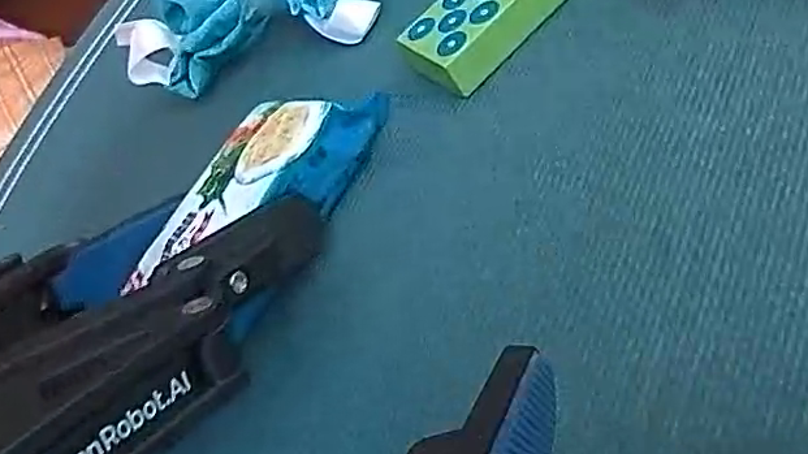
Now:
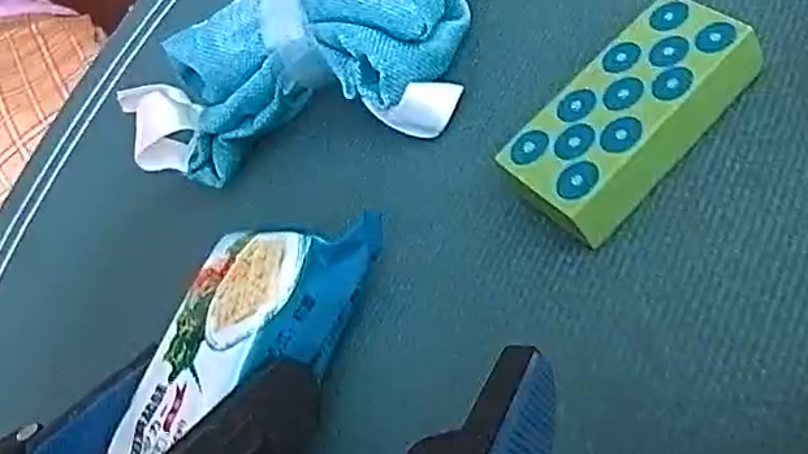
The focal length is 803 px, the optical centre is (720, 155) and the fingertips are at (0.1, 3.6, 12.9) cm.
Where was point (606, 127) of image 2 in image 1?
[474, 9]
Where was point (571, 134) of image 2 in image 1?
[450, 16]
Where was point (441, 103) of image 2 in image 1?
[363, 15]
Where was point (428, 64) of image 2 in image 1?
out of view
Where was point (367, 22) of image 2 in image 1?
out of view
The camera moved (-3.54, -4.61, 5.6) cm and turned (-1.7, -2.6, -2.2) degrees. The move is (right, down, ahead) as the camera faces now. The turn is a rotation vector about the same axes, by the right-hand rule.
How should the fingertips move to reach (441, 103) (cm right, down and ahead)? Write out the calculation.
Match in image 1: (363, 15)
Lens distortion: too large to triangulate
Estimated depth ~ 19.6 cm
Right of the camera ~ -7.1 cm
Down from the camera ~ -1.3 cm
From the fingertips = (right, down, depth) - fingertips = (-7.1, -1.3, 19.6) - (0.1, 3.6, 12.9) = (-7.2, -4.9, 6.7) cm
Between the fingers? no
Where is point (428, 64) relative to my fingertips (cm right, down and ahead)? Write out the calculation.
Match in image 1: out of view, so can't triangulate
Estimated depth ~ 19.9 cm
Right of the camera ~ -7.6 cm
Down from the camera ~ -2.4 cm
From the fingertips = (right, down, depth) - fingertips = (-7.6, -2.4, 19.9) - (0.1, 3.6, 12.9) = (-7.7, -6.0, 7.0) cm
Between the fingers? no
